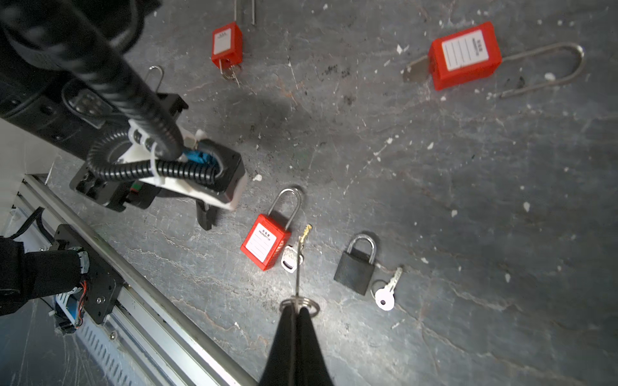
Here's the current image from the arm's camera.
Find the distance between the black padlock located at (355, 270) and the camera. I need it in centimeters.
20.6 centimeters
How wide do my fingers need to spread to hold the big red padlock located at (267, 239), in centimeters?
4.1 centimeters
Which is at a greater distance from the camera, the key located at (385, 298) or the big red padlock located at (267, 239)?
The big red padlock
